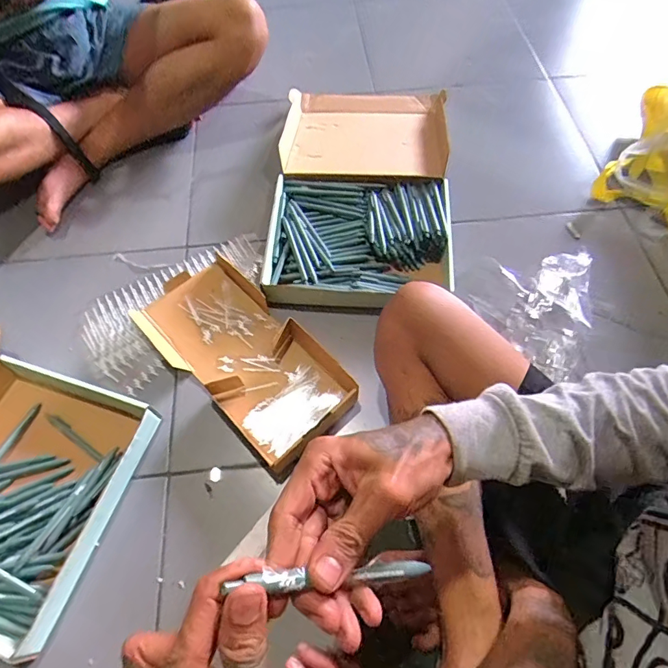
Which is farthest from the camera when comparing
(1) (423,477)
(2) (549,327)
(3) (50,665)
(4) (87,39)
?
(4) (87,39)

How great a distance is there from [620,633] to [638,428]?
15.2 centimetres

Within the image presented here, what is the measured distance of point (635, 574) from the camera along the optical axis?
35.8 centimetres

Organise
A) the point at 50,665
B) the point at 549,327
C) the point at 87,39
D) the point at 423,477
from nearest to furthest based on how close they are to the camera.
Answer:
the point at 423,477 < the point at 50,665 < the point at 549,327 < the point at 87,39

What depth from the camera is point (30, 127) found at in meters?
0.74

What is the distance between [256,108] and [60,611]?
2.949 ft

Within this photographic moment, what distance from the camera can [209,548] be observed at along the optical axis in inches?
22.89

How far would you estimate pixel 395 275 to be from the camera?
755mm

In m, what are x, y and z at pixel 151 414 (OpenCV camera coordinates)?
(-0.252, 0.111, 0.624)

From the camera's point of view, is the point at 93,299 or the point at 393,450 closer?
the point at 393,450

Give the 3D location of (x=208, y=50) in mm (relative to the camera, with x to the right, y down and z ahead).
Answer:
(-230, -521, 830)

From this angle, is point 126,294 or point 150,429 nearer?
point 150,429

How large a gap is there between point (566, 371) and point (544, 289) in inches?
5.48

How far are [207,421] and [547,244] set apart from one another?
661 millimetres

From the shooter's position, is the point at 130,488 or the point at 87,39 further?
the point at 87,39

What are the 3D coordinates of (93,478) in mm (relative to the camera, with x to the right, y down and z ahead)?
(-321, 192, 603)

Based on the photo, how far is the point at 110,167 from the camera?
0.90m

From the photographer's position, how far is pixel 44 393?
2.178ft

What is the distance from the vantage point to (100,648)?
53.0cm

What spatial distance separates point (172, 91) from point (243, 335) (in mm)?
510

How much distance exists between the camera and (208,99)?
888 millimetres

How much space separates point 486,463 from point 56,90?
95.0cm

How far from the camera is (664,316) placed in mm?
707
